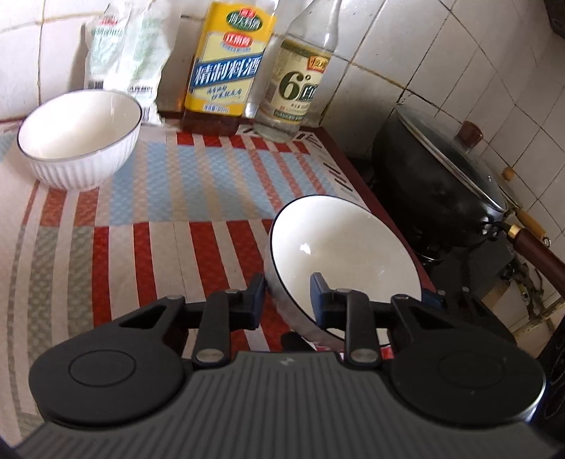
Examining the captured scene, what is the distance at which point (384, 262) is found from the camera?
18.7cm

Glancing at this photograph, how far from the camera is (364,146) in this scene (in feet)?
1.714

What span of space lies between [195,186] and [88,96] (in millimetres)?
151

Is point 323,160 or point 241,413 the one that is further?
point 323,160

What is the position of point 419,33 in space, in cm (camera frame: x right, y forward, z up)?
(24.1, 33.8, 33.0)

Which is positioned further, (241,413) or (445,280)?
(445,280)

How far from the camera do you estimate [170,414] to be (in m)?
0.039

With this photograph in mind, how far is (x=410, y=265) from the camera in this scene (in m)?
0.175

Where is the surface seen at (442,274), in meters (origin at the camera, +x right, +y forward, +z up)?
(0.290, 0.415, -0.103)

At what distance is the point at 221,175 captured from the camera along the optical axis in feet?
0.866

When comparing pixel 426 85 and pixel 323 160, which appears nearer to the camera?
pixel 323 160

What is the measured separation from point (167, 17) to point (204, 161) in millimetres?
186

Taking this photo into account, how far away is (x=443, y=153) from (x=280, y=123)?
21.7cm

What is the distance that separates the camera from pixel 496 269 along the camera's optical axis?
0.492m

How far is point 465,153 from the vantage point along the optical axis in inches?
12.88

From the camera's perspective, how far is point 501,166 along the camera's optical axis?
0.705 meters

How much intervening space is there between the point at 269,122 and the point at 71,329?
1.034ft

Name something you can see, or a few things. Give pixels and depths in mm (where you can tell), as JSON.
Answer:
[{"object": "glass lid", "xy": [452, 154]}, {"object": "striped cloth", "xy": [141, 229], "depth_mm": 185}, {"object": "white ribbed bowl", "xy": [346, 254], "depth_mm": 195}, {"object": "plastic bag", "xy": [123, 52], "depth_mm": 208}]
